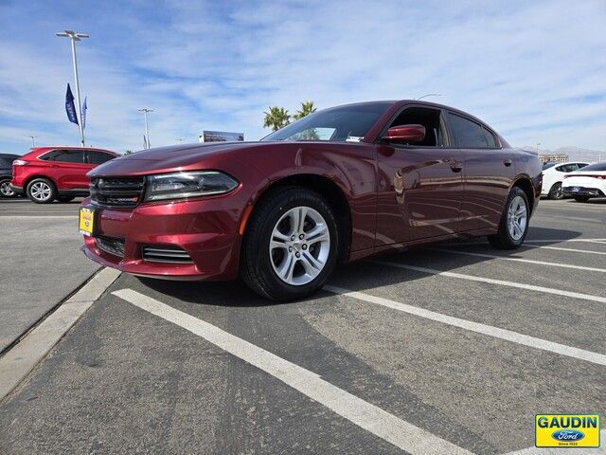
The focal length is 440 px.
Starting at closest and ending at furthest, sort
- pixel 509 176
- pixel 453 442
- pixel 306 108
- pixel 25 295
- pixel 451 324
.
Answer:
pixel 453 442 < pixel 451 324 < pixel 25 295 < pixel 509 176 < pixel 306 108

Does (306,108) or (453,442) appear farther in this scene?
(306,108)

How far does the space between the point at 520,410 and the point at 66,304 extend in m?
2.77

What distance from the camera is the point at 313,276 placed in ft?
9.97

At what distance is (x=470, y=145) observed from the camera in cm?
444

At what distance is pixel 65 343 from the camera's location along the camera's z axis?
2348 mm

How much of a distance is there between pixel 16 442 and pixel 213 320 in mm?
1196

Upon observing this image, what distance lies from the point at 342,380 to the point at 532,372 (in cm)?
88

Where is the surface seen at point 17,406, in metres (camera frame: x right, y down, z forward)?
(-1.15, 0.72, 1.76)

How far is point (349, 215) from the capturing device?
316 centimetres

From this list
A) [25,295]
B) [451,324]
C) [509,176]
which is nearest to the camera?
[451,324]

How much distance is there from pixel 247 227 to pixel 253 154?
0.45m

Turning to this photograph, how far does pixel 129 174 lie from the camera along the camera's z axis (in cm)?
271

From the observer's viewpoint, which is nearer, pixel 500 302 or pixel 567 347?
pixel 567 347

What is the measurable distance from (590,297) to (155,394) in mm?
2982

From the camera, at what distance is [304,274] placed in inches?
120

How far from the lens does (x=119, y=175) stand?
2.77m

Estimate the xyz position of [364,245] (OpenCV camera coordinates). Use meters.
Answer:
(0.46, 0.13, 3.28)

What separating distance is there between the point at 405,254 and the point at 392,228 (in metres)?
1.34

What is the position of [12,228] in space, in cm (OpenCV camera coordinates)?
(-427, 2, 644)

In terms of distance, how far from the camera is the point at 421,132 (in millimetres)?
3248

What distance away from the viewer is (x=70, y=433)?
1.57 metres

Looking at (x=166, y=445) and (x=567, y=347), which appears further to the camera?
(x=567, y=347)
